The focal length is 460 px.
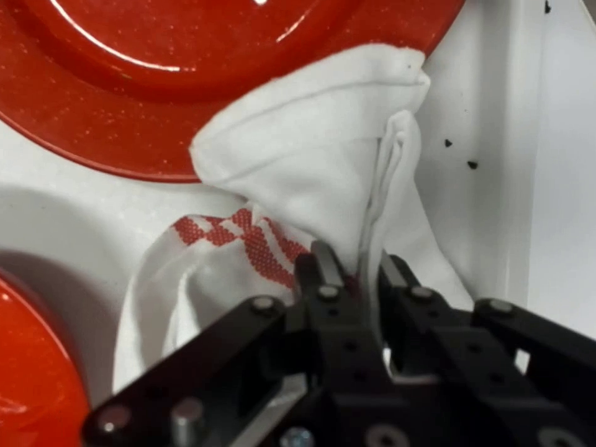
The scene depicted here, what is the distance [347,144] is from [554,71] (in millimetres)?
119

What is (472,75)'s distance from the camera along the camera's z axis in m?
0.21

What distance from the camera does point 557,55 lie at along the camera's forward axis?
21.5 cm

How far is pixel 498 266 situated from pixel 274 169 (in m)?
0.13

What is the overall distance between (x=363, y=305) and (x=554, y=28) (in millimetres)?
157

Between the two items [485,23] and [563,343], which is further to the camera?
[485,23]

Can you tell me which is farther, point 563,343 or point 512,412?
point 563,343

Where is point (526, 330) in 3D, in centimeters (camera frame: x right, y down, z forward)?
(5.7, 2.7, 11.9)

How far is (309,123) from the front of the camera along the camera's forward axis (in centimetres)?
16.4

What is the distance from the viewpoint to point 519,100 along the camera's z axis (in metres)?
0.21

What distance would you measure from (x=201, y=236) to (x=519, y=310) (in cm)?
11.2

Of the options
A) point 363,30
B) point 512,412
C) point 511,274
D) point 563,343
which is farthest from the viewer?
point 511,274

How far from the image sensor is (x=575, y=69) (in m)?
0.22

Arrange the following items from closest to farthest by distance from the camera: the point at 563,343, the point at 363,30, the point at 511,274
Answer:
the point at 563,343 → the point at 363,30 → the point at 511,274

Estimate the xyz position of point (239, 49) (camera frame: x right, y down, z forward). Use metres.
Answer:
(-0.027, -0.080, 0.209)

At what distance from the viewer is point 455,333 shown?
0.354ft

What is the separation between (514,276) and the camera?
0.758 ft

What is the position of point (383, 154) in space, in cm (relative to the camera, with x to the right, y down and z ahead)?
(3.0, -2.5, 16.6)

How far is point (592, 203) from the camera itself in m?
0.23

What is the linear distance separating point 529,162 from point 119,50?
199 millimetres

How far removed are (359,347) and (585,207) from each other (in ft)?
0.61

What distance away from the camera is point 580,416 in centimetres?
10.8

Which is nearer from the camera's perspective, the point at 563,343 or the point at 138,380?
the point at 138,380
